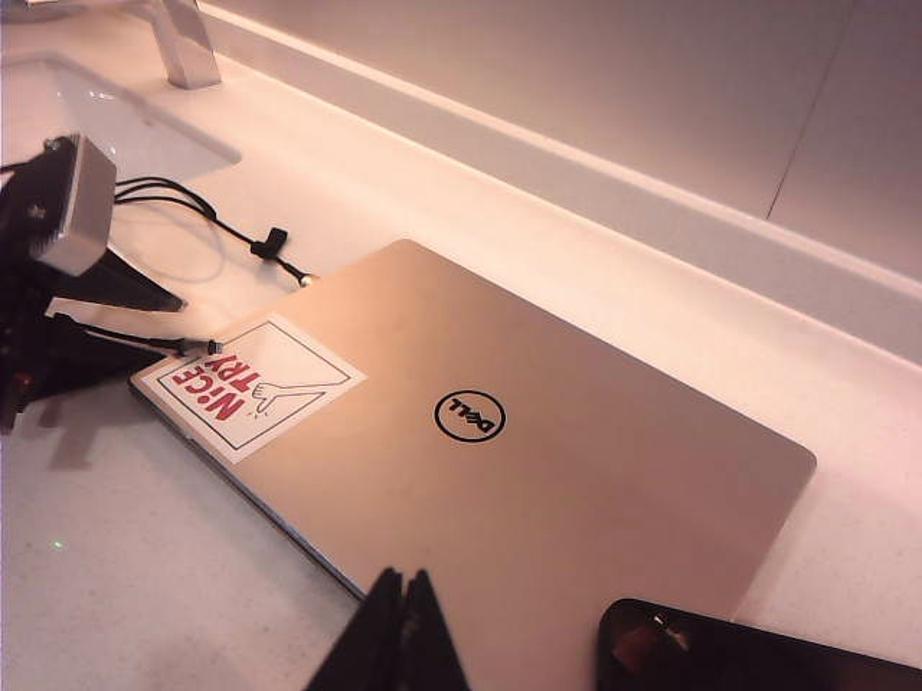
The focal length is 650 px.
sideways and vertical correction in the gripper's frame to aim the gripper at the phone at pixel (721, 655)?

11.0 cm right, 17.0 cm down

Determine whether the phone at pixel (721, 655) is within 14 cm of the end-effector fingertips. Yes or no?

No

